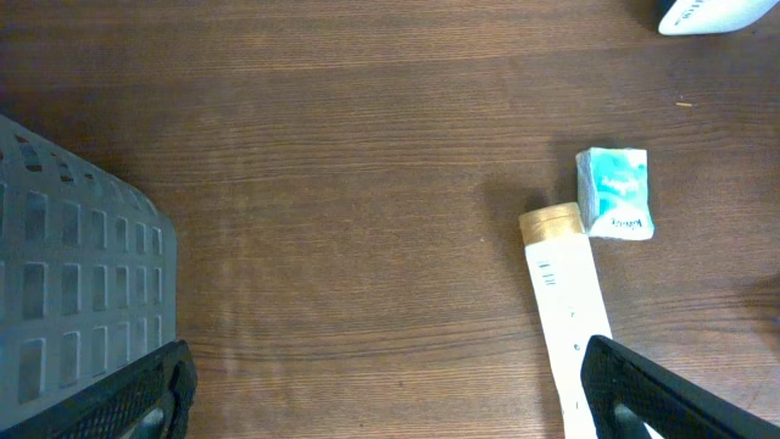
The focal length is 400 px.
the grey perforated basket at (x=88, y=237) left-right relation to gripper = left
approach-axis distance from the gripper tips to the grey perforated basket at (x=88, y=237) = 0.125 m
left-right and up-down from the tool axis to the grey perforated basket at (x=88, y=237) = left: 0.172 m, down: 0.034 m
